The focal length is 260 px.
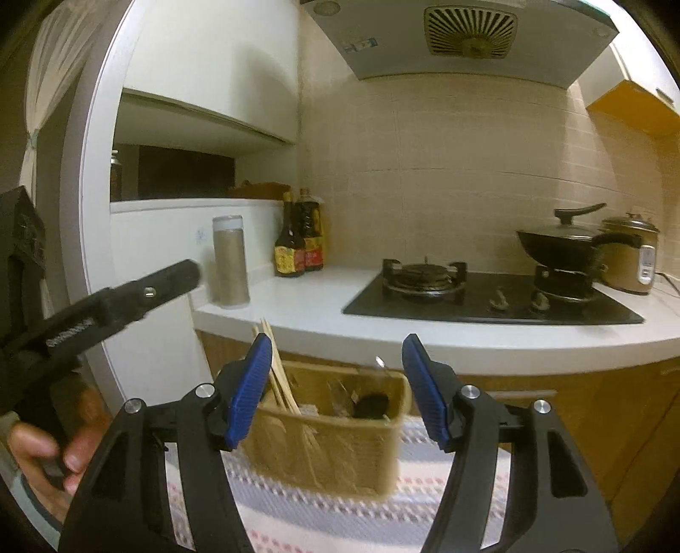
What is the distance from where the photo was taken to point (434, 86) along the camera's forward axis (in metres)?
0.746

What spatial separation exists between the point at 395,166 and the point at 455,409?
0.933 m

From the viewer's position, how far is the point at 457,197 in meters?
0.827

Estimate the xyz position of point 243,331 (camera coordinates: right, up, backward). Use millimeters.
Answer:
(-194, -111, -495)

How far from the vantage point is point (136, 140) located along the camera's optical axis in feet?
1.830

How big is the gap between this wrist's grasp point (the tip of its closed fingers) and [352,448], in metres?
0.130

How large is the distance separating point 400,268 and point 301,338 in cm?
37.1

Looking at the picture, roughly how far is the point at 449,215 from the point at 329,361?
68.7 cm

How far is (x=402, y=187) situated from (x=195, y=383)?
90.2cm

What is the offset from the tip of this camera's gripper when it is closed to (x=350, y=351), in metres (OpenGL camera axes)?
(0.018, -0.085, -0.286)

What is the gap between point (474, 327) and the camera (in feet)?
1.320

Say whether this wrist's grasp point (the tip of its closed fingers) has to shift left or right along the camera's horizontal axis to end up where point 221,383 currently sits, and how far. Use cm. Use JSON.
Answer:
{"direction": "left", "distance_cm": 4.7}

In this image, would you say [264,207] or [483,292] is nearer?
[483,292]

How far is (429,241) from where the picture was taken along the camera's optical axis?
2.949 feet

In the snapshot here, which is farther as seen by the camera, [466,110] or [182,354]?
[466,110]

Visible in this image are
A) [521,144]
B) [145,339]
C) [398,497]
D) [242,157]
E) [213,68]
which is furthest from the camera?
[242,157]

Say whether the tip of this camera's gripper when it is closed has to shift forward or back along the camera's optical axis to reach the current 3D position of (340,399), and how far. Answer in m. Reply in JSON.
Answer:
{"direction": "forward", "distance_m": 0.131}

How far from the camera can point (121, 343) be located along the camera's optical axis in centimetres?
36.2

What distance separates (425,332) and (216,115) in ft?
2.448

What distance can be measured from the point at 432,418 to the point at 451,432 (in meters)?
0.014

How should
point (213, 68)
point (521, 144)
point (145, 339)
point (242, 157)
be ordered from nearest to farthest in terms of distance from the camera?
point (145, 339)
point (213, 68)
point (521, 144)
point (242, 157)

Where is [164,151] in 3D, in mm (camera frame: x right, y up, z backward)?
(-648, 465, -727)

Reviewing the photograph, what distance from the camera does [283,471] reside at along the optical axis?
0.236 metres

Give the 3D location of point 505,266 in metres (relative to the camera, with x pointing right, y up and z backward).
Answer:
(0.606, 0.037, -0.812)

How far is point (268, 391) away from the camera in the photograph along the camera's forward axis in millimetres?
262

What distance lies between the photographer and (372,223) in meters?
0.958
